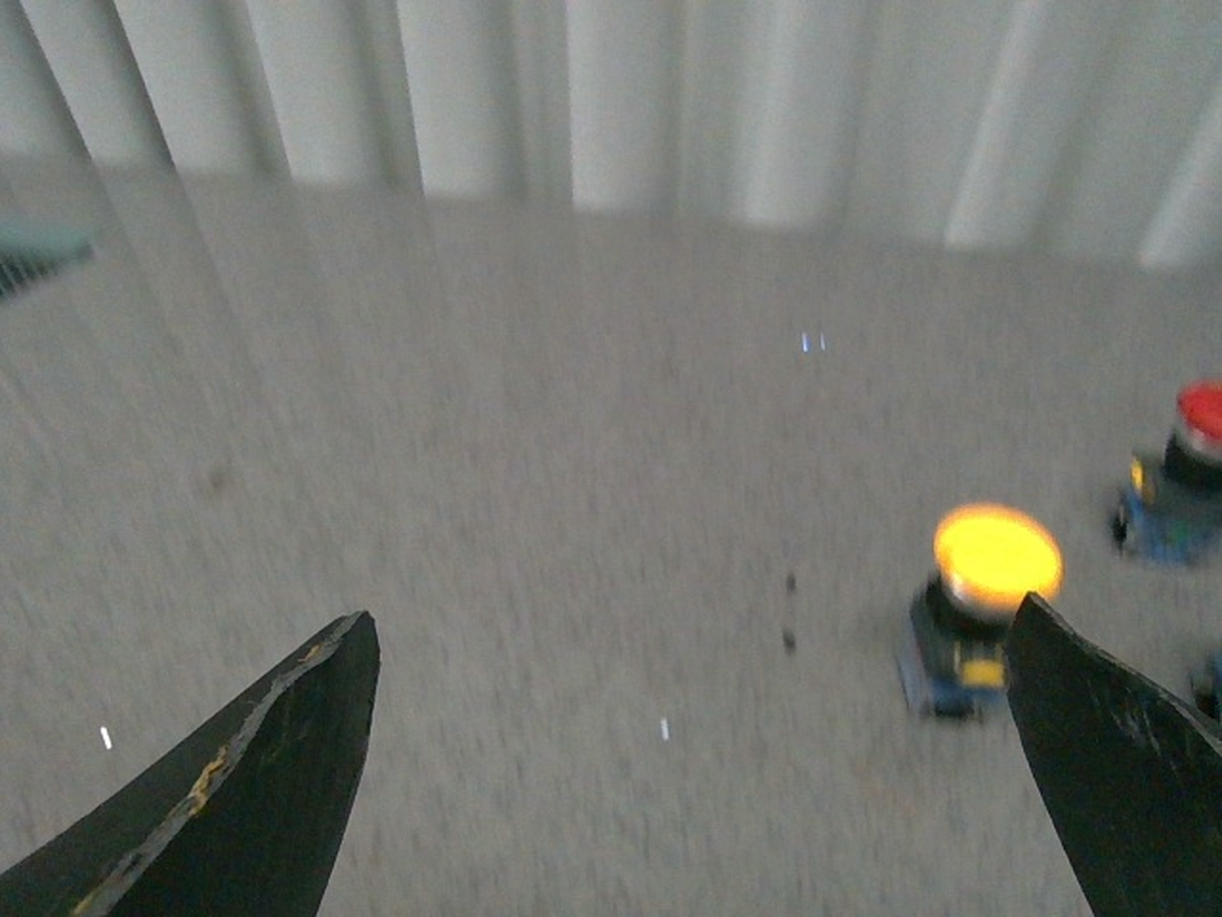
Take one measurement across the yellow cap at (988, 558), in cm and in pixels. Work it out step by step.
Physical span ~ 3.8 cm
Edges: (936, 558), (1060, 558)
Apparent span = 1060 - 936 = 124 px
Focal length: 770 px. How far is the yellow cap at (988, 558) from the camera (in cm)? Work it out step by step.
Depth = focal length * physical span / apparent span = 770 * 3.8 / 124 = 23.6 cm
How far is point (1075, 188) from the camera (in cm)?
57.3
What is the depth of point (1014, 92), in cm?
53.6
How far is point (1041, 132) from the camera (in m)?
0.552
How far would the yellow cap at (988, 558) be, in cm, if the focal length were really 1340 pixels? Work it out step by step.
Depth = focal length * physical span / apparent span = 1340 * 3.8 / 124 = 41.1 cm
